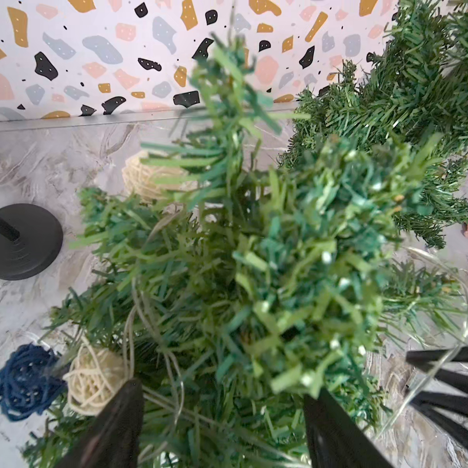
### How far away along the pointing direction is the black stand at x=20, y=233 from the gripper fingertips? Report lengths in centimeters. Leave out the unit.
29.4

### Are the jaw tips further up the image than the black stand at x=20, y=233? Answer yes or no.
no

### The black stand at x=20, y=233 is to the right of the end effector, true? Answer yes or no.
no

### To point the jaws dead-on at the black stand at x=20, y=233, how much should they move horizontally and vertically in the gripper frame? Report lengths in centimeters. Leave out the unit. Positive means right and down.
-30.6, 7.6

